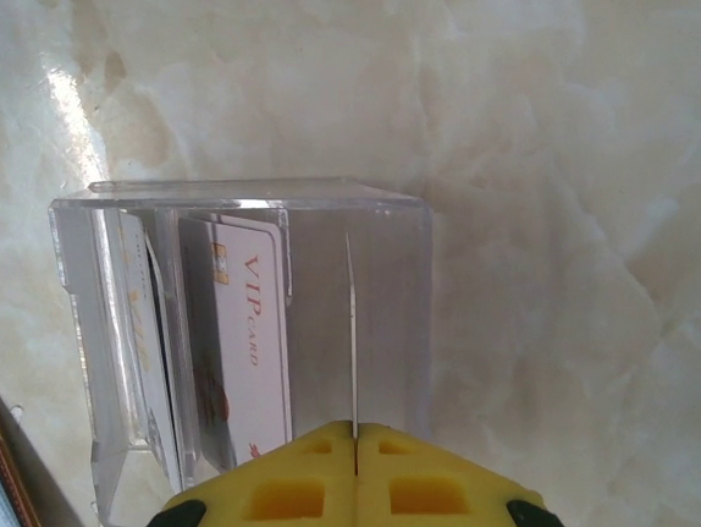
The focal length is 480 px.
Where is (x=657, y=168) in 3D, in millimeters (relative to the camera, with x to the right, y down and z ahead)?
(103, -32, 159)

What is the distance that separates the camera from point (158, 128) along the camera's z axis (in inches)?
6.58

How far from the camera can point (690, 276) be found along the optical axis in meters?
0.166

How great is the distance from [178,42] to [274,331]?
107 mm

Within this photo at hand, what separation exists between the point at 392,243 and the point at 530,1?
8.9 centimetres

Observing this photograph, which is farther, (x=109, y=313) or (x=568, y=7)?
(x=109, y=313)

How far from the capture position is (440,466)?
0.072 metres

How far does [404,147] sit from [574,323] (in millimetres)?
88

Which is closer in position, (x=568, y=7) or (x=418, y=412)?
(x=568, y=7)

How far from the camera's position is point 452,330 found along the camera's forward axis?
0.176 m

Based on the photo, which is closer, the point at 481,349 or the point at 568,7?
the point at 568,7

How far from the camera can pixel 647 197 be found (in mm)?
161

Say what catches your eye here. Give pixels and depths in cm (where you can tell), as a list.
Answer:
- clear tray (392, 275)
- thin card (353, 336): 17.4 cm

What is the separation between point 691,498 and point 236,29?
242mm

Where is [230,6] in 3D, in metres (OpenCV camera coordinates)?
(-0.039, -0.084, 0.157)

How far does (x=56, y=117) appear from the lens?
6.63 inches

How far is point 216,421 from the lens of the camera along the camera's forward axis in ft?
0.469

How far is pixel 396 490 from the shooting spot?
2.73 inches
